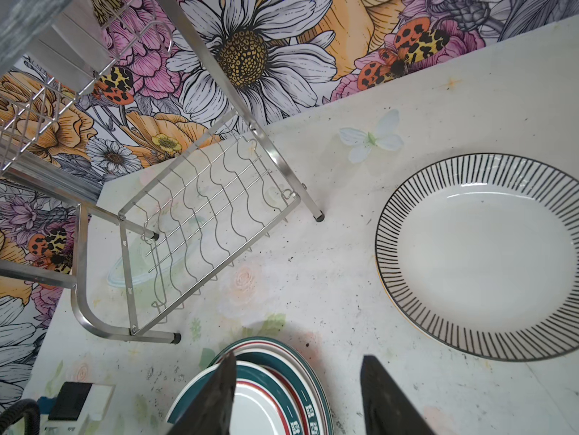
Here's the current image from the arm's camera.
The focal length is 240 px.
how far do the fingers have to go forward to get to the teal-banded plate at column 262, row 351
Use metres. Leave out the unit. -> 0.15
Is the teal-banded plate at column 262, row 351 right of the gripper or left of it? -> left
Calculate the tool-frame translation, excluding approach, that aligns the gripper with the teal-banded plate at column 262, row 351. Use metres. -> left: 0.04 / down: 0.18
